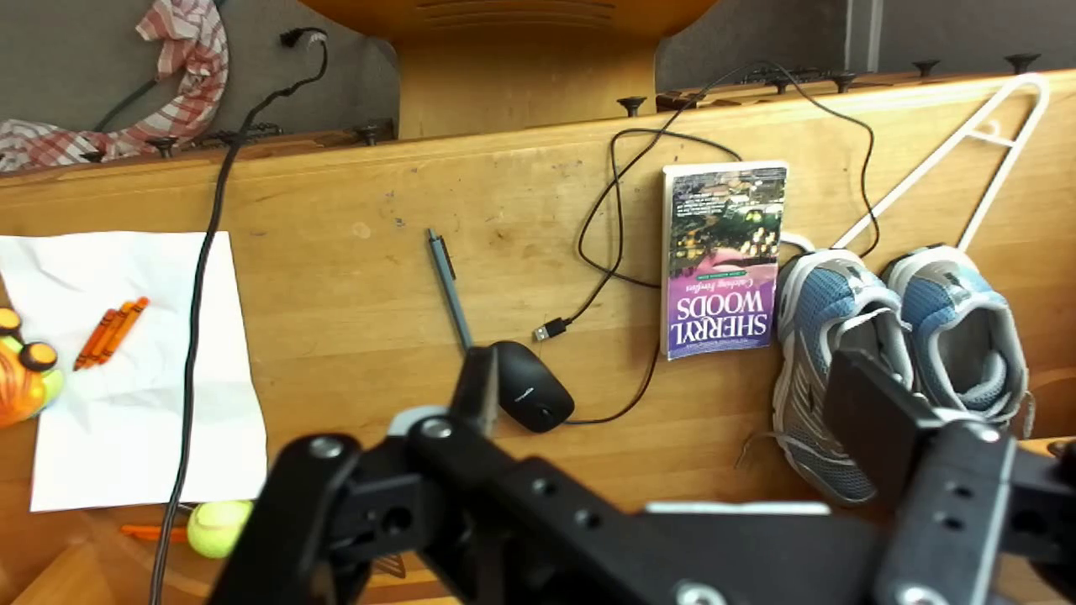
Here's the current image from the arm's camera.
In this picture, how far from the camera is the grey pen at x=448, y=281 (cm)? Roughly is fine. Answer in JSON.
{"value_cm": 56}

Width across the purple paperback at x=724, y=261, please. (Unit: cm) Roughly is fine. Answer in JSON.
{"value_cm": 10}

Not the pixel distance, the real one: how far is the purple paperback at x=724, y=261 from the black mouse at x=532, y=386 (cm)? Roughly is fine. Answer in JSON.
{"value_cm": 21}

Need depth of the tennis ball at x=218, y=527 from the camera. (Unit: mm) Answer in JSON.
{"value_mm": 598}

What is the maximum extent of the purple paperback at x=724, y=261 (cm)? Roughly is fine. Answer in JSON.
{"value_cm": 17}

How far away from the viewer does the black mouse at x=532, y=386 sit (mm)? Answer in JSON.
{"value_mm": 583}

